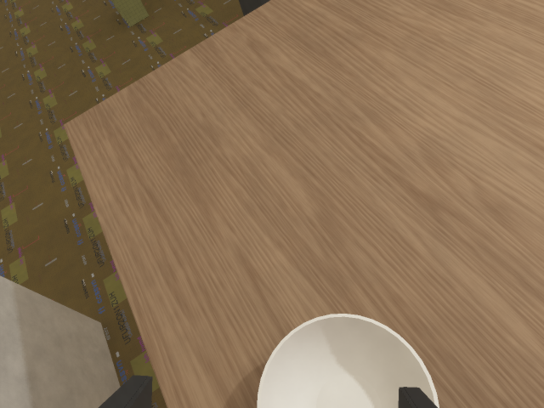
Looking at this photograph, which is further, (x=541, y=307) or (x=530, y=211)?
(x=530, y=211)

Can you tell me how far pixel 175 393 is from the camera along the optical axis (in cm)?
41.5

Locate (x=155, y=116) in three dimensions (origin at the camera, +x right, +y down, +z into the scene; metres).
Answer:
(-0.203, -0.152, 0.678)

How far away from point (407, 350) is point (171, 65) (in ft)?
2.138

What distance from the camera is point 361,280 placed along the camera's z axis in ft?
1.409

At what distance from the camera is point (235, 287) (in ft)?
1.521

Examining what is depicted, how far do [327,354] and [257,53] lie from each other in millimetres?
533

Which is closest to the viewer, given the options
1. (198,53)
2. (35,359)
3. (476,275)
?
(476,275)

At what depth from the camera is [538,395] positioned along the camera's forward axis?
1.102 ft

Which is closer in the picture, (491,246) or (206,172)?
(491,246)

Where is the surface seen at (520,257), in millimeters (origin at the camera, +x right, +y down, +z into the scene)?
(255, 55, 400)

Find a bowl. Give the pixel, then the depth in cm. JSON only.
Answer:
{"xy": [342, 366], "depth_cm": 38.3}

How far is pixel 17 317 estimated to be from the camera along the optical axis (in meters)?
0.869

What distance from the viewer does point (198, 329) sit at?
448 mm

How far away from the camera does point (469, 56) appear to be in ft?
1.860

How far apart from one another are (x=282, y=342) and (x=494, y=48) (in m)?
0.513

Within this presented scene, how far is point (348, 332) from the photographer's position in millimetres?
375
